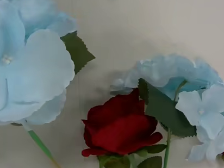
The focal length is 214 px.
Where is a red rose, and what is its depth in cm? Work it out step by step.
Pixel: (120, 127)
Edge pixels: (106, 101), (126, 154)
Span in the image = sqrt((126 - 106)^2 + (154 - 101)^2) = 57 px
True span: about 6.0 cm
Depth = focal length * true span / span in the image = 214 * 6.0 / 57 = 22.5 cm
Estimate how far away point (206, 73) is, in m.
0.250
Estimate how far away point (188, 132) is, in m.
0.214
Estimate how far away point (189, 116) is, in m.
0.214
